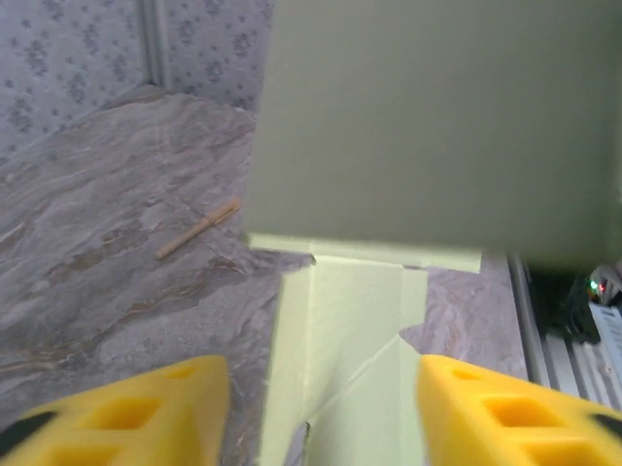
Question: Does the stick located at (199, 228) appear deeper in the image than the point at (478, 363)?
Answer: Yes.

